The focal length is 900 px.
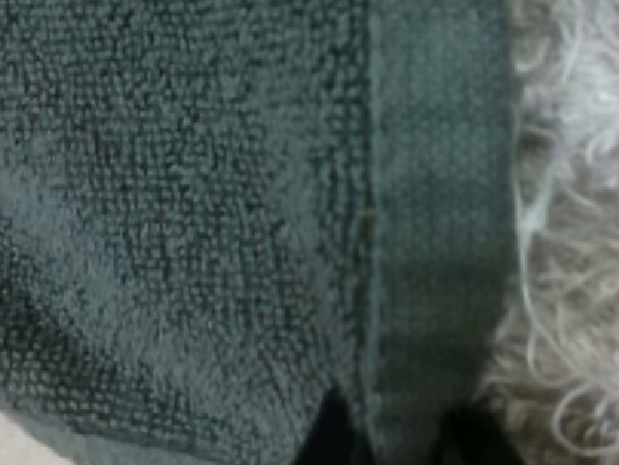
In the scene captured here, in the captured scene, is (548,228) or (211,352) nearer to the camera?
(548,228)

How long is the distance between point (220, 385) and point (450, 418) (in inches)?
2.17

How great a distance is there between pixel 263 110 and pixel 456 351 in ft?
0.13

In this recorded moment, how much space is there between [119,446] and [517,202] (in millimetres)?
104

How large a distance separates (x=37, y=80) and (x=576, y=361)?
0.314 feet

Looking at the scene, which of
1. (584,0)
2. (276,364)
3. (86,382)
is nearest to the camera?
(584,0)

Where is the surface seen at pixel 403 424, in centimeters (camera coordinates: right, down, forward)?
(1.0, 2.1, 9.9)

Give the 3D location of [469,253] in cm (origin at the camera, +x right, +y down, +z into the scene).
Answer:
(1.8, 0.2, 10.3)

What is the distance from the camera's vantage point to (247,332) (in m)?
0.13

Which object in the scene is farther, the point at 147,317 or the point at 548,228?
the point at 147,317

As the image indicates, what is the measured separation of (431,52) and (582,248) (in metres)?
0.03

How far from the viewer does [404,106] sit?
0.329 ft

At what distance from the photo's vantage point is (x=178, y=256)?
14.0cm

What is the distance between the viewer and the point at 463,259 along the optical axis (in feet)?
0.34

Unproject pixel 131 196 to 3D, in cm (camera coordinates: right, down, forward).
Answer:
(-2.7, -0.6, 14.2)

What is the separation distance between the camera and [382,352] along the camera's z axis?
0.339ft

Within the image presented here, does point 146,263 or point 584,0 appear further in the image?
point 146,263

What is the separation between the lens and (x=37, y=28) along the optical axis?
0.14 metres

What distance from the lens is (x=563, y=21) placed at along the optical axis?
0.09 meters

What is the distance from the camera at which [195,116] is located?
0.416 feet

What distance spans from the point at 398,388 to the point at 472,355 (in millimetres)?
10

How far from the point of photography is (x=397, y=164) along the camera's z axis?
0.10m

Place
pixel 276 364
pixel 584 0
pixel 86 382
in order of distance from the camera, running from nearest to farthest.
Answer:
pixel 584 0 → pixel 276 364 → pixel 86 382
